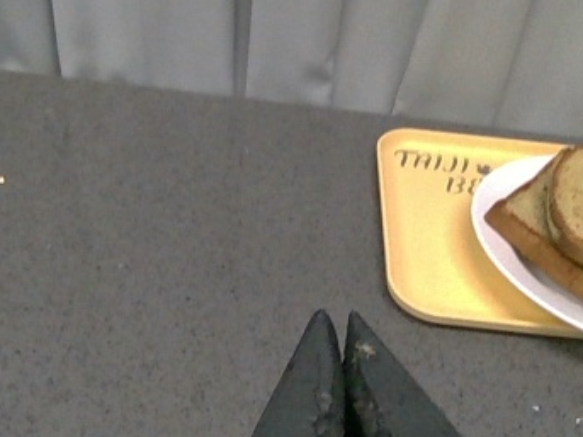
1. From the camera, how far is the point at (x=260, y=28)?
about 608 mm
2. Is the point at (x=384, y=158) nearer the camera than the point at (x=29, y=351), or is it the reverse?
the point at (x=29, y=351)
3. From where this photo was taken, how far away is the point at (x=327, y=65)?
about 631 mm
4. Which has the larger distance to the camera, the point at (x=39, y=296) or the point at (x=31, y=119)?
the point at (x=31, y=119)
5. Report the depth value at the point at (x=238, y=43).
about 638 mm
6. Determine the distance from the point at (x=260, y=28) to the point at (x=39, y=296).
about 314 mm
